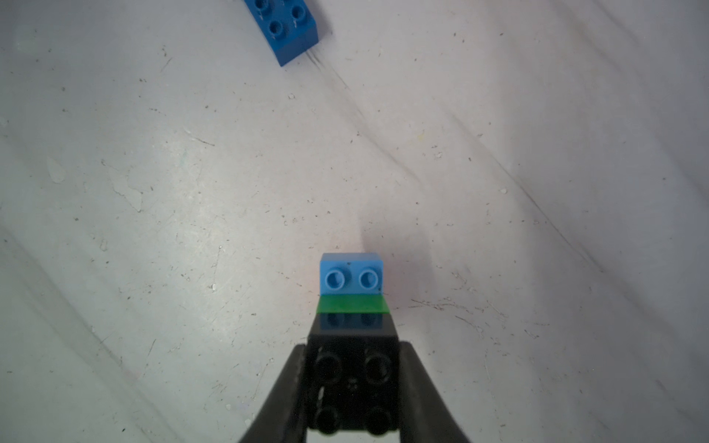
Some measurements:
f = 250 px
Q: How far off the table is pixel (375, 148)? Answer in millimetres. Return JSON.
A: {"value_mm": 0}
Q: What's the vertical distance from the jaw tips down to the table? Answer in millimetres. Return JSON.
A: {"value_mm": 88}
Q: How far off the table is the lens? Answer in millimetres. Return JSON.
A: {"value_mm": 180}
